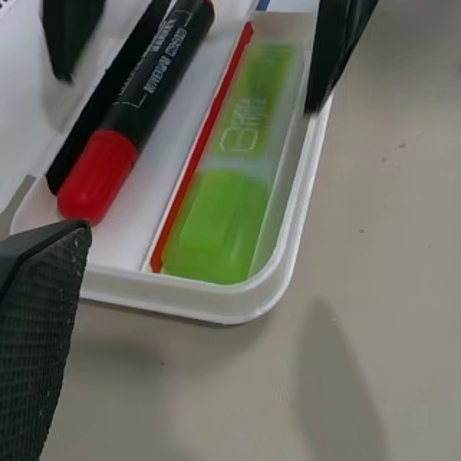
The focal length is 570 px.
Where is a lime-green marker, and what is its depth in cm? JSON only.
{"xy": [213, 236], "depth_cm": 16.7}
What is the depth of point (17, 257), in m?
0.077
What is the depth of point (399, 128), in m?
0.212
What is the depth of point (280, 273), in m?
0.156
